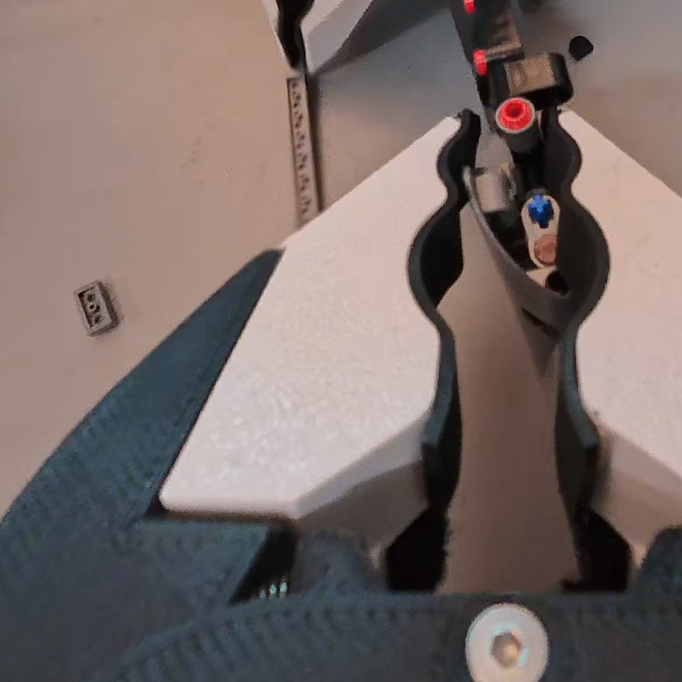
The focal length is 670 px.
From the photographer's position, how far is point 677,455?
65 millimetres

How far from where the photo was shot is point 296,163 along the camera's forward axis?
23.7cm

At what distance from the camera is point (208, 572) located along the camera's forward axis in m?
0.068

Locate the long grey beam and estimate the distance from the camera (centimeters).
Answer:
(305,140), 23.8 centimeters

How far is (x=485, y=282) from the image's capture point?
0.712 feet

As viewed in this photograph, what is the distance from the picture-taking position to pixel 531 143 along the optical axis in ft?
0.373

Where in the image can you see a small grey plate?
(97,304)

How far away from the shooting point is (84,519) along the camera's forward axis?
75mm

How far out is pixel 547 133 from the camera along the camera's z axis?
11.4cm
